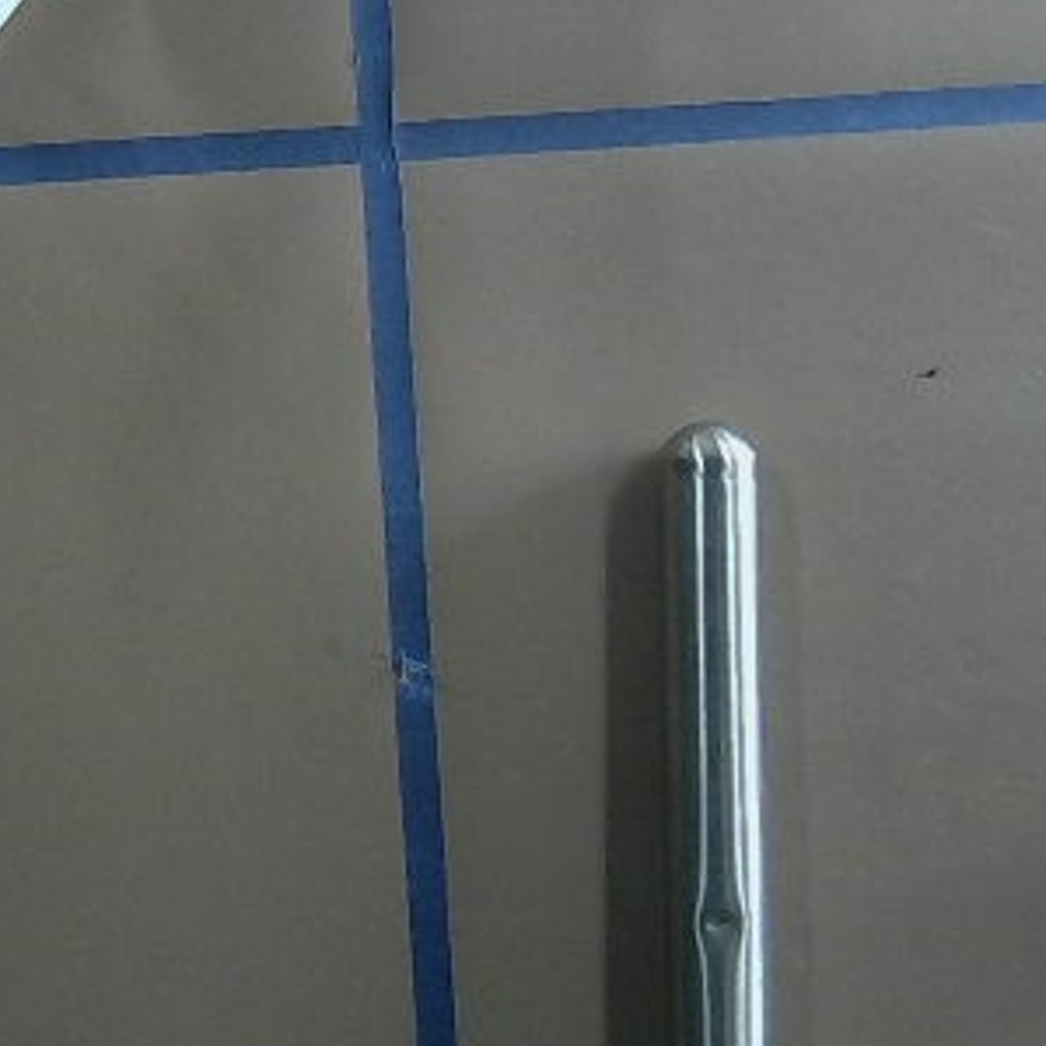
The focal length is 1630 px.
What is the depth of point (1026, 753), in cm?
40.9
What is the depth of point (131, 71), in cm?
40.8
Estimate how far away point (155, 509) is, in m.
0.406
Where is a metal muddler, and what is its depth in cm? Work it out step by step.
Location: (722, 837)
Edges: (674, 791), (765, 790)
Size in the image = sqrt((765 - 674)^2 + (791 - 790)^2) = 91 px
Physical size: about 2.2 cm
Distance = focal length * physical size / size in the image = 1630 * 2.2 / 91 = 39.4 cm
